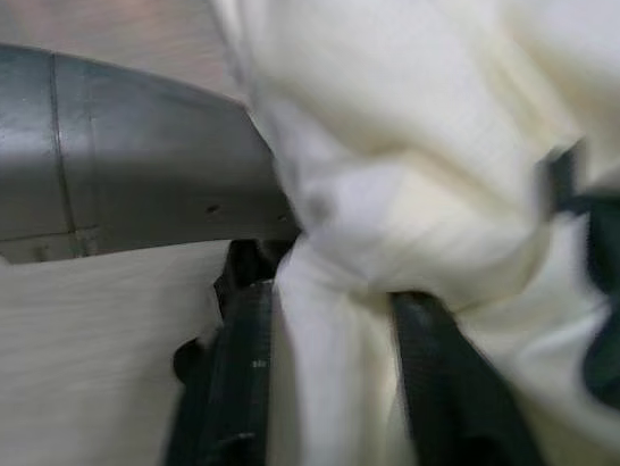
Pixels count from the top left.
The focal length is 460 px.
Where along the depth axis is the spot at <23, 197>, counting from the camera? Roughly 155 mm.
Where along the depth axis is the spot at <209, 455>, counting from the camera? Roughly 64 mm.
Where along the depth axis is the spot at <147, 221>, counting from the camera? Roughly 189 mm.
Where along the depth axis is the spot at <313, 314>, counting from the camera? Roughly 96 mm.
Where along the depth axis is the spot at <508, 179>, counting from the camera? Roughly 84 mm.
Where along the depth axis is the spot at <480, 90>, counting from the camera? Roughly 87 mm.
